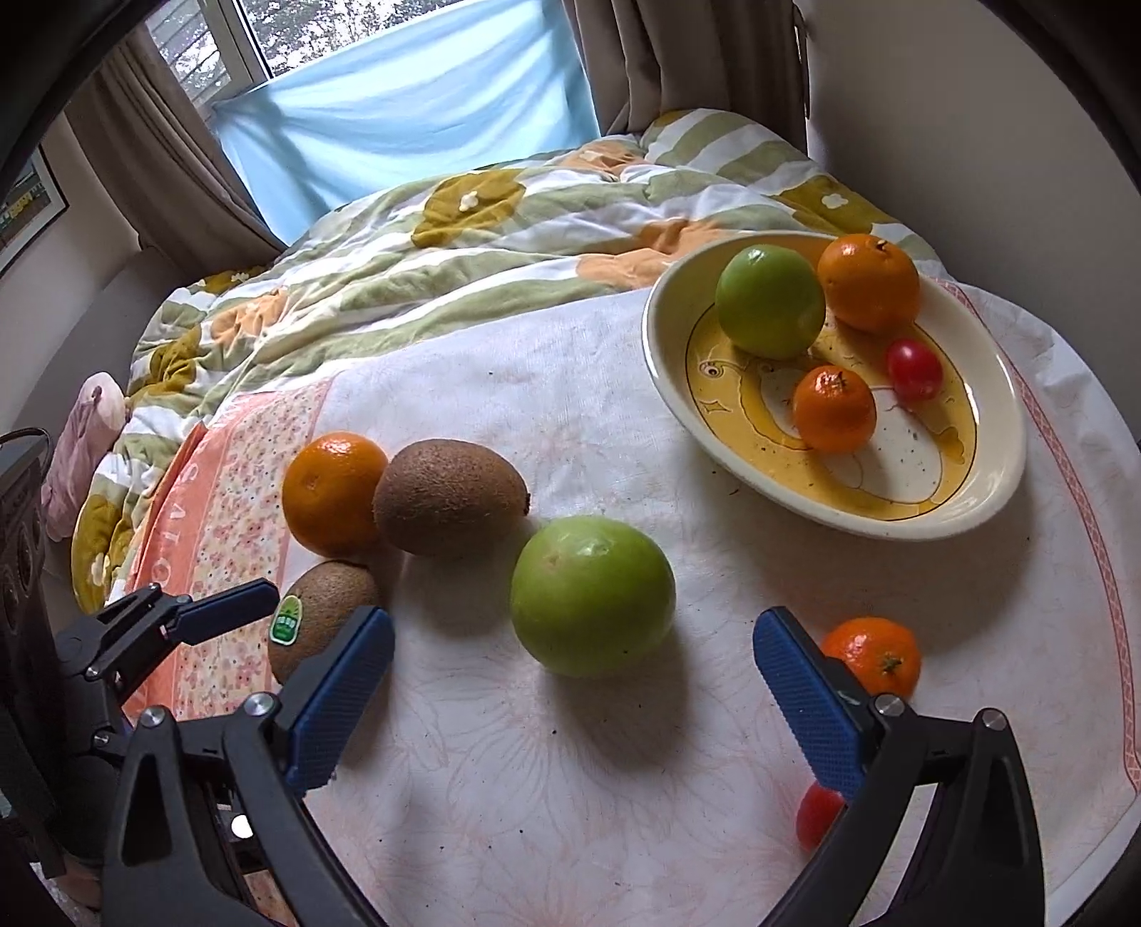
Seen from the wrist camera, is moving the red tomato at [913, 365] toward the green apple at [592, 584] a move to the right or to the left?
left
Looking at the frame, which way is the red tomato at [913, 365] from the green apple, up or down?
up
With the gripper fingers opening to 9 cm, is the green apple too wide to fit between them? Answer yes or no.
no
